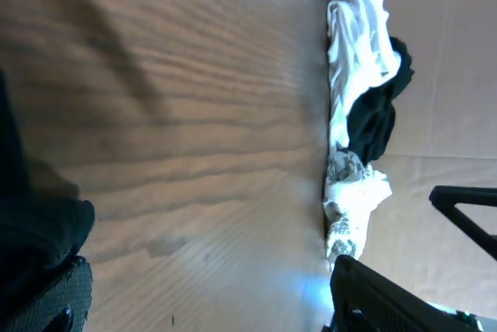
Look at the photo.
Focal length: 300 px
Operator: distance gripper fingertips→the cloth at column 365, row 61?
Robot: around 417 millimetres
